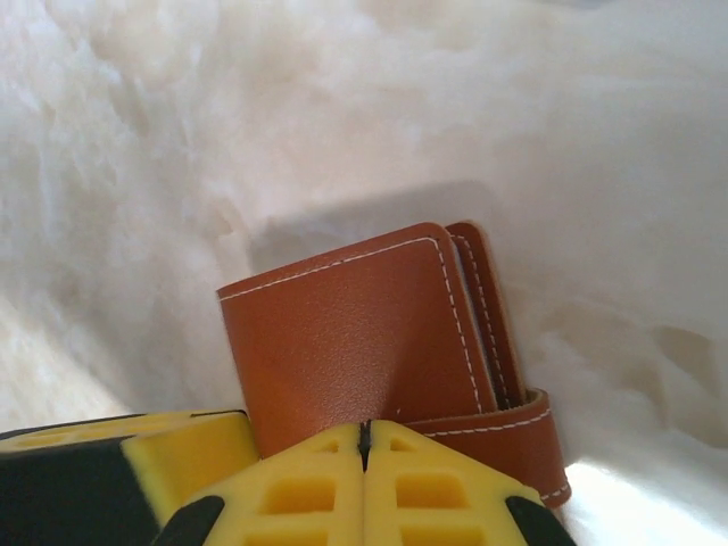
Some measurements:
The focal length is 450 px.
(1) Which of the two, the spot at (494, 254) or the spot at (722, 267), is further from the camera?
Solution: the spot at (494, 254)
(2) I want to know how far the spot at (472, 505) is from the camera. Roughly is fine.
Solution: approx. 62 millimeters
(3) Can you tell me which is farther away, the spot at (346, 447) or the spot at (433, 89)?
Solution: the spot at (433, 89)
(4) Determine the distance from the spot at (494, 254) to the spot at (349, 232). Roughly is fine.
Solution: approx. 40 millimeters
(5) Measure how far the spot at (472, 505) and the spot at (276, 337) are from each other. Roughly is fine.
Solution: approx. 66 millimeters
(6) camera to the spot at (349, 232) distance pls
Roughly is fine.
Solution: approx. 124 millimeters
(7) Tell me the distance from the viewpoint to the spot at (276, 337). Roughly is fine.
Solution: approx. 113 millimeters
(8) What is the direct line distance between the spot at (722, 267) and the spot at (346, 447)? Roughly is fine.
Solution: approx. 76 millimeters
